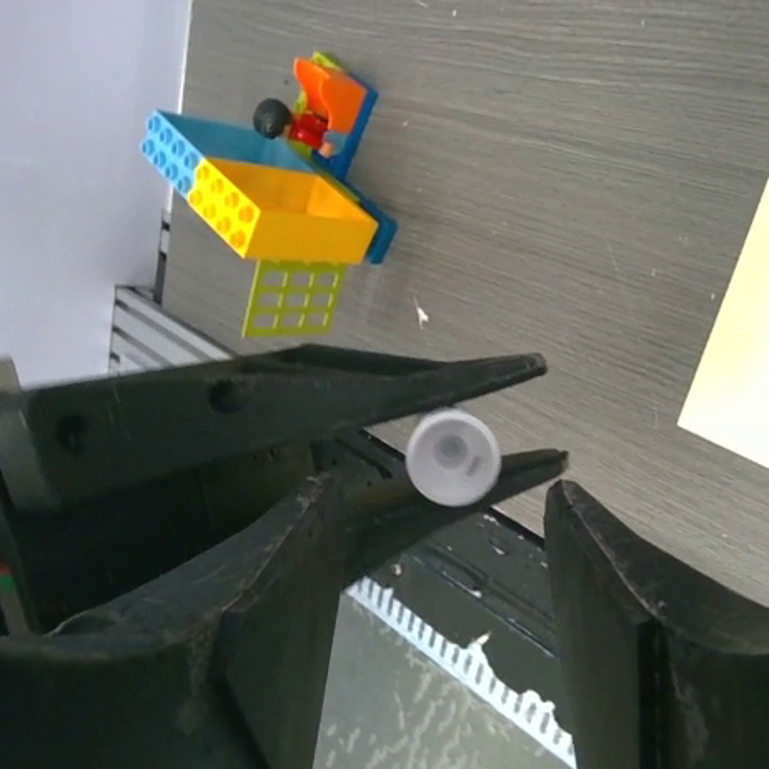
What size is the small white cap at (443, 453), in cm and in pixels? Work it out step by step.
Physical size ≈ 2.1 cm
Opposite edges: (411, 438), (496, 480)
Size in the image = sqrt((496 - 411)^2 + (480 - 438)^2) = 95 px
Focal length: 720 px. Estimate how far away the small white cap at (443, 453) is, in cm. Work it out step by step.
Depth = focal length * physical size / size in the image = 720 * 2.1 / 95 = 15.9 cm
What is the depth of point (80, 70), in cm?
62.4
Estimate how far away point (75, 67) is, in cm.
62.1
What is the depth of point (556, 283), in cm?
42.0
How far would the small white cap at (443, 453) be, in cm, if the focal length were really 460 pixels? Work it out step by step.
Depth = focal length * physical size / size in the image = 460 * 2.1 / 95 = 10.2 cm
